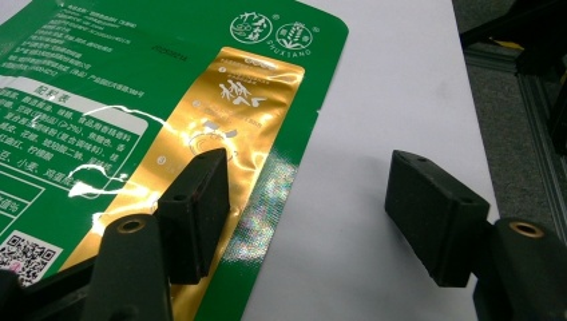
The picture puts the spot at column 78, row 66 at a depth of 13.8 cm.
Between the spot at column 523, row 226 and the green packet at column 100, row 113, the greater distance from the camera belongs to the green packet at column 100, row 113.
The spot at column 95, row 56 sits 14.2 cm from the camera.
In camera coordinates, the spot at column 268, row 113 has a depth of 13.7 cm.
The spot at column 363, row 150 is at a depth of 13.2 cm.
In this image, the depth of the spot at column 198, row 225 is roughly 6.8 cm.
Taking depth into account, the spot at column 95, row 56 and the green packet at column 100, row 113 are 3.6 cm apart.
